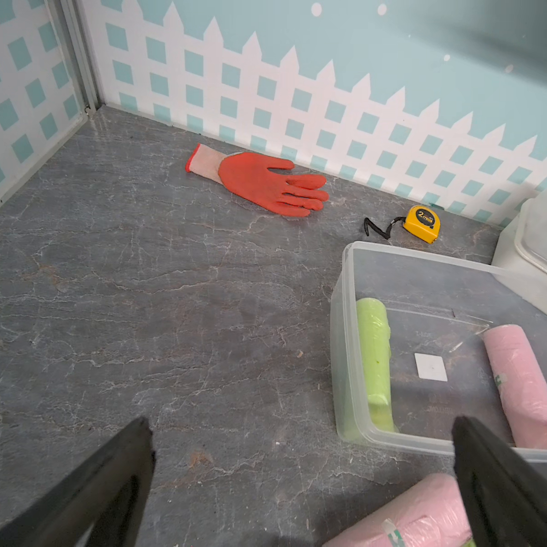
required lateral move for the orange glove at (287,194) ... left
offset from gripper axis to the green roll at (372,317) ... right by 85 mm / down by 121 mm
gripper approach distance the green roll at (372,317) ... 226 mm
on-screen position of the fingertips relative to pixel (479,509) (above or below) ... above
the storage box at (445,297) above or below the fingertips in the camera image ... above
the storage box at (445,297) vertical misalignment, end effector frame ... down by 147 mm
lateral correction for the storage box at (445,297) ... right
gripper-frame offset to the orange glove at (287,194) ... left by 18 mm / down by 40 mm / forward by 427 mm
